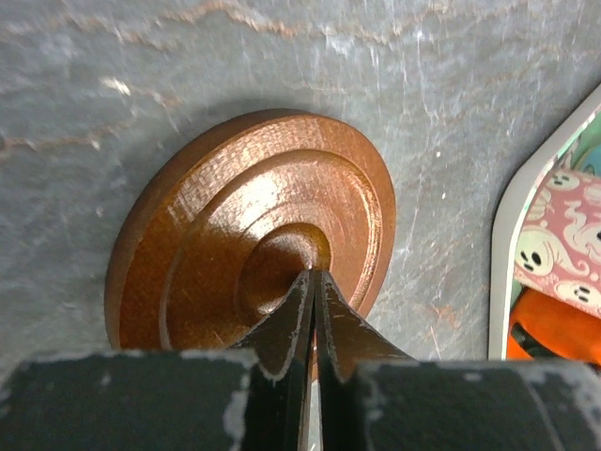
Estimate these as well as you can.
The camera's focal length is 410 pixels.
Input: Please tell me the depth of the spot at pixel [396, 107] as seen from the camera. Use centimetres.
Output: The depth is 15.7 centimetres.
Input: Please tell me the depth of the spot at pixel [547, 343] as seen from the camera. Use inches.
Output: 11.9 inches.
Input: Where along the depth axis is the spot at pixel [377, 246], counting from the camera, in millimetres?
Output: 164 millimetres, roughly.
